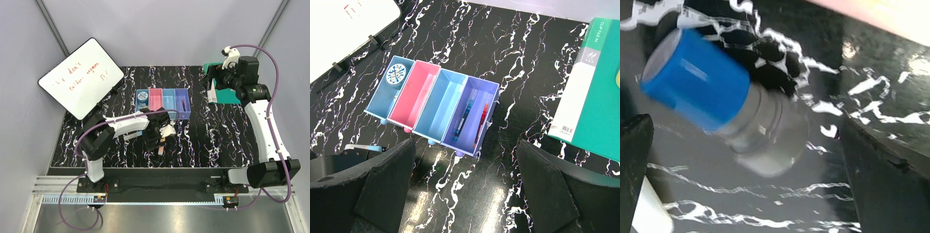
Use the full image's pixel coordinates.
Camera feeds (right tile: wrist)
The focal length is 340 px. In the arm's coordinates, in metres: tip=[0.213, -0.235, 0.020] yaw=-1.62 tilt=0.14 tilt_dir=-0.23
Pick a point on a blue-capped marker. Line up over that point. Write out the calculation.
Blue-capped marker: at (699, 80)
Going straight down, the gripper lands at: (746, 121)
Offset right in the image ≈ -0.017 m
Offset up in the image ≈ 0.031 m
Image right, in the arm's axes = (cos(yaw), sin(yaw)) = (cos(-1.62), sin(-1.62)) = (-0.049, -0.999)
Image up, in the arm's axes = (-sin(yaw), cos(yaw)) = (0.999, -0.049)
Move = offset right * image right + offset up * image up = -0.017 * (-0.049, -0.999) + 0.031 * (0.999, -0.049) = (0.032, 0.015) m
New position = tip + move = (0.213, -0.235) + (0.032, 0.015) = (0.245, -0.220) m
Length of the move = sqrt(0.032^2 + 0.015^2) = 0.035 m
Lined up before the move (within 0.02 m)? 0.035 >= 0.02, so no
